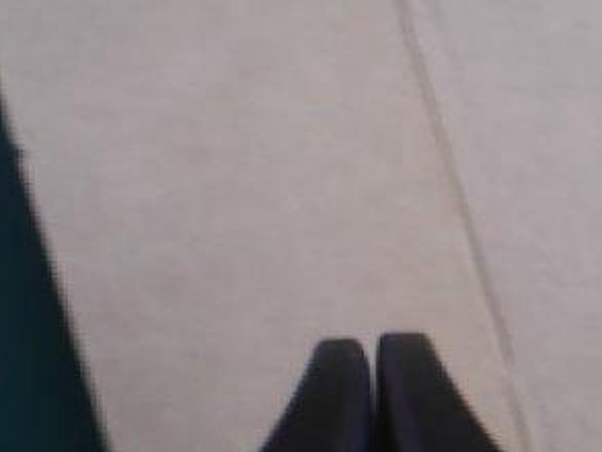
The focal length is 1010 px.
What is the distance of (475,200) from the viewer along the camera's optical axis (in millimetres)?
255

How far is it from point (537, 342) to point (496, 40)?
78mm

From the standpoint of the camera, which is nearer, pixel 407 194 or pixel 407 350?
pixel 407 350

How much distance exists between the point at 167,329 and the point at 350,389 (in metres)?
0.15

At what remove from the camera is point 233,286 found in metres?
0.25

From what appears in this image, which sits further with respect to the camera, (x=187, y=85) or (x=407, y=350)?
(x=187, y=85)

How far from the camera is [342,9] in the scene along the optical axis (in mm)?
248

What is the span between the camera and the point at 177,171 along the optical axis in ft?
0.82

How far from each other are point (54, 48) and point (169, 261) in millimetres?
58

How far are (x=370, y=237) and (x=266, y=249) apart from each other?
26 mm

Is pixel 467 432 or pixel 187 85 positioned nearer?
pixel 467 432

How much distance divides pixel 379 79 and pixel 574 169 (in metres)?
0.06

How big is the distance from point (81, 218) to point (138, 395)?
45 millimetres

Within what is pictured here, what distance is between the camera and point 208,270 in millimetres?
252

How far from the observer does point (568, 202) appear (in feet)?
0.84

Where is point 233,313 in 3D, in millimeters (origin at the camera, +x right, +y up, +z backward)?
(-16, -21, -253)

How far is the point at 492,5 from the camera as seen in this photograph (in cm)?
25.0

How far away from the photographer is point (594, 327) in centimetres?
26.0

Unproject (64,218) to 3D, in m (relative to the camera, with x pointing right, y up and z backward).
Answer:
(-0.056, 0.002, -0.246)

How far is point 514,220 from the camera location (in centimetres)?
25.6

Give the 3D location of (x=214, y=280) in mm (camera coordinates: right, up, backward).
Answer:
(-21, -13, -252)
